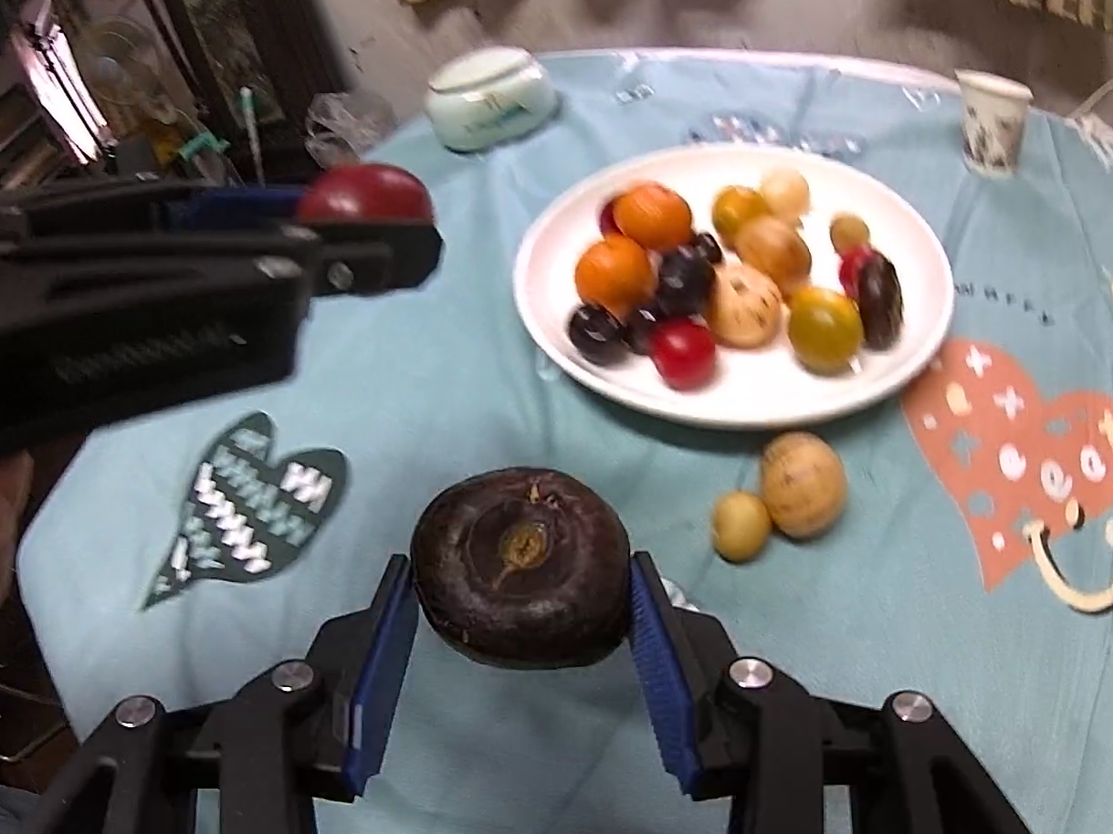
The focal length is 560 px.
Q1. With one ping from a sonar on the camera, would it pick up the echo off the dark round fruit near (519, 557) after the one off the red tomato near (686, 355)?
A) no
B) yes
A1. A)

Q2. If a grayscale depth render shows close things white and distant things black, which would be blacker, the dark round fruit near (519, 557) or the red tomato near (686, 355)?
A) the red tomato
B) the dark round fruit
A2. A)

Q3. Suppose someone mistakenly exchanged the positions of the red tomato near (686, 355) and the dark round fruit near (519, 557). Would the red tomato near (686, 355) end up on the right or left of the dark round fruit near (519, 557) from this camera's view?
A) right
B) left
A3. B)

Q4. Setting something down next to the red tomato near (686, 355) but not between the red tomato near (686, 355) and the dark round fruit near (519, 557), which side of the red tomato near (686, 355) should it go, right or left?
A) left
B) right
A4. B)

